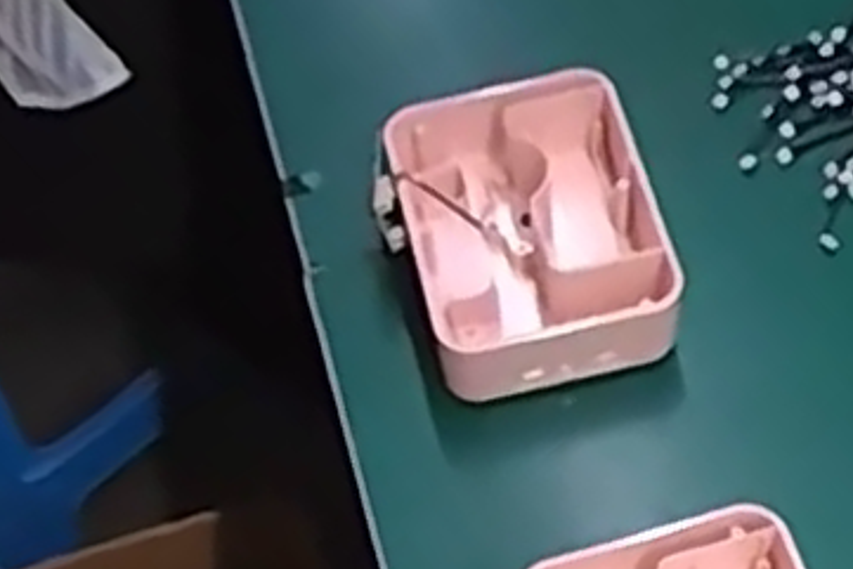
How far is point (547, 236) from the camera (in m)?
0.593
